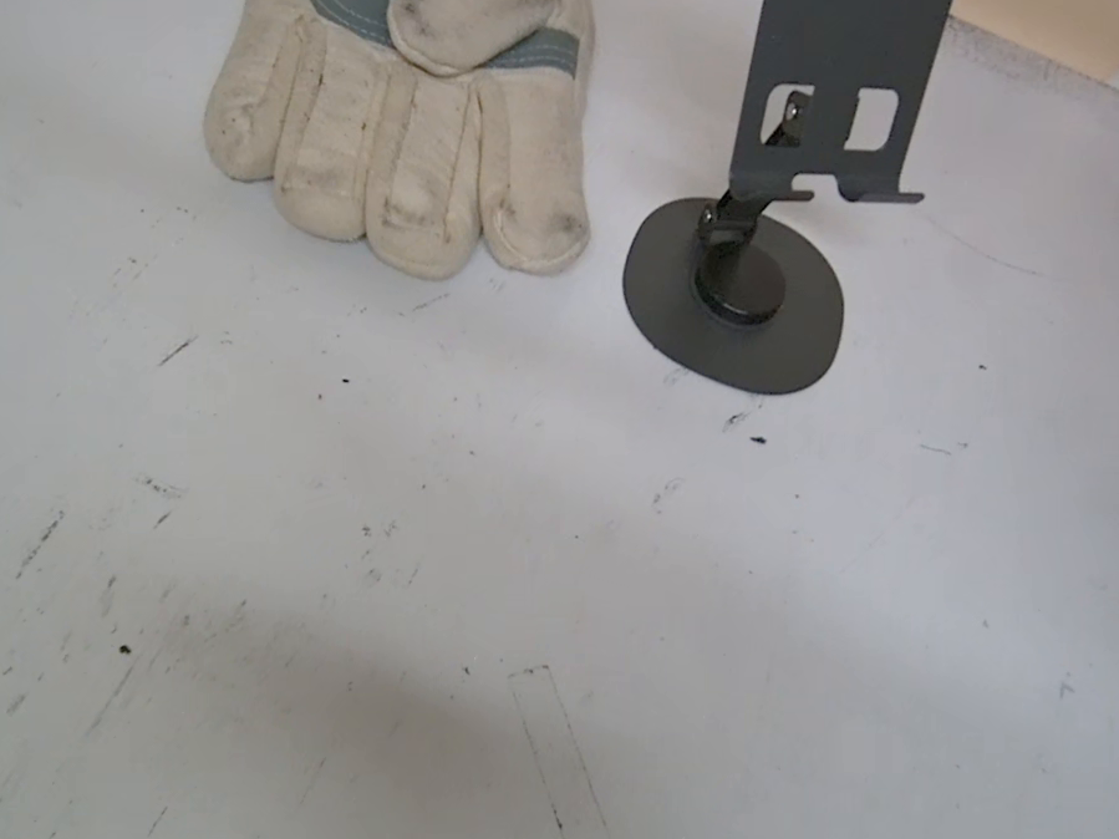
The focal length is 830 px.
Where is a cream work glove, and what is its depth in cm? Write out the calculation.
Location: (401, 80)
Opposite edges: (240, 22), (588, 63)
Span in the image = sqrt((588 - 240)^2 + (63 - 22)^2) = 350 px
Physical span: about 13.2 cm
Depth = focal length * physical span / span in the image = 830 * 13.2 / 350 = 31.3 cm
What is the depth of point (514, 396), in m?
0.271
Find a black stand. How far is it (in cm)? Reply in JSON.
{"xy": [733, 293], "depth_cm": 29.7}
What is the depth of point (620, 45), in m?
0.357
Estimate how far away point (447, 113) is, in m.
0.303
